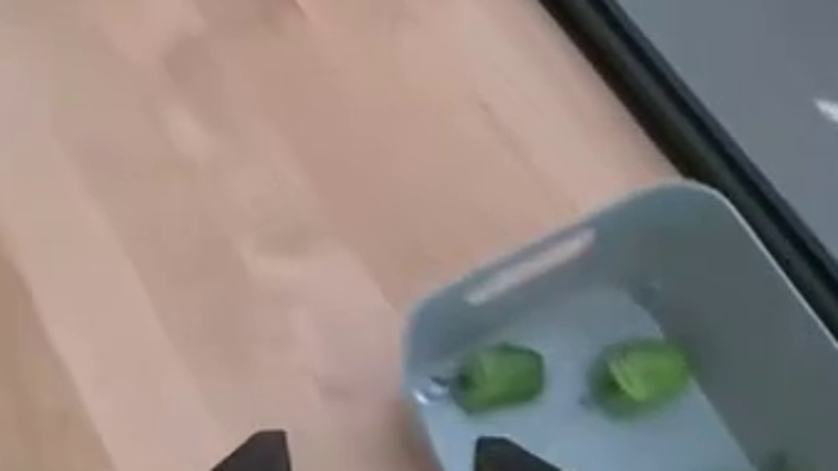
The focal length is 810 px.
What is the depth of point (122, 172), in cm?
39.0
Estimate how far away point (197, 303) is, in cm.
36.9
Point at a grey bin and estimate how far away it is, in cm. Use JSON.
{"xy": [660, 271], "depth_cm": 33.7}
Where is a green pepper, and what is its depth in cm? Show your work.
Position in the image: (499, 378)
Edges: (448, 386), (541, 368)
Size in pixels = √((541 - 448)² + (386 - 368)²) = 95 px
Actual size ≈ 3.9 cm
Depth = focal length · actual size / size in pixels = 810 · 3.9 / 95 = 33.3 cm
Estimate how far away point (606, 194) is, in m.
0.389
